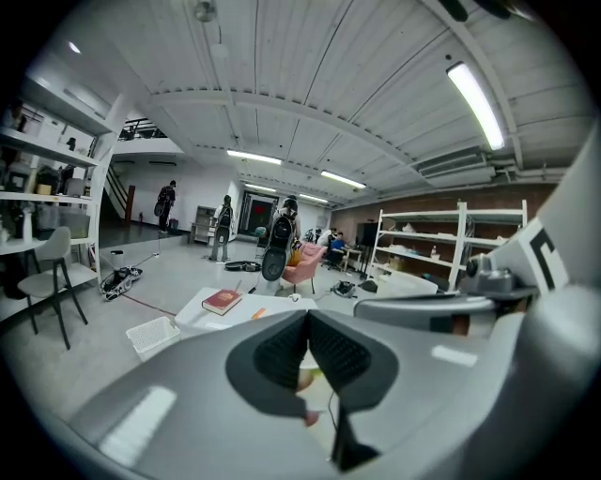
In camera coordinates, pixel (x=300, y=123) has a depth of 205 cm.
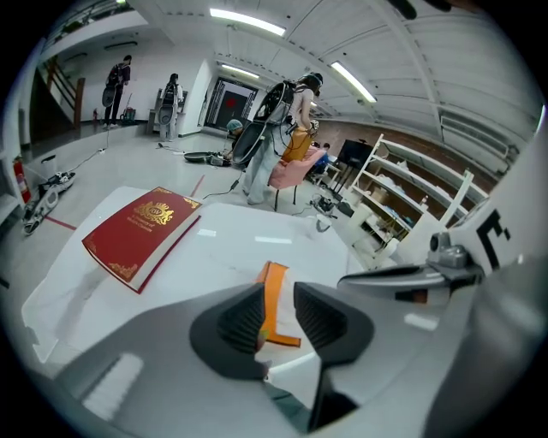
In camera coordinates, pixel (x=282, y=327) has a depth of 16 cm.
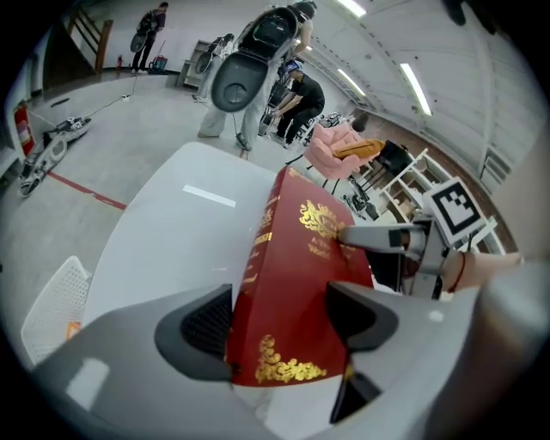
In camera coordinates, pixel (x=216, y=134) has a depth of 108 cm.
